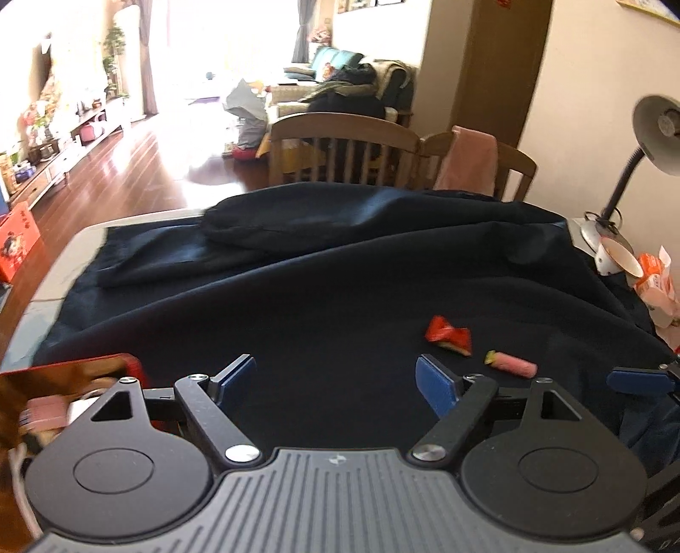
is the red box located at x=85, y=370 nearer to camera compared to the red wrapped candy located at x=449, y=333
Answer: Yes
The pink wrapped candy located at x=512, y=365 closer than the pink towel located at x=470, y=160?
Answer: Yes
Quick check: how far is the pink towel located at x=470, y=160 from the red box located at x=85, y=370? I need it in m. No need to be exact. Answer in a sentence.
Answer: The vector from the pink towel located at x=470, y=160 to the red box located at x=85, y=370 has a length of 0.99 meters.
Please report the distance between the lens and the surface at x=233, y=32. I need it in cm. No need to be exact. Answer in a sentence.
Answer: The surface at x=233, y=32 lies at roughly 302 centimeters from the camera.
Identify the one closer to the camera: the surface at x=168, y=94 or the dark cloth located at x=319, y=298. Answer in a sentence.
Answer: The surface at x=168, y=94 and the dark cloth located at x=319, y=298 differ in depth, and the closer of them is the dark cloth located at x=319, y=298.
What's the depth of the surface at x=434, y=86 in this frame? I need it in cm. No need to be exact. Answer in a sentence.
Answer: The range from the camera to the surface at x=434, y=86 is 162 centimeters.
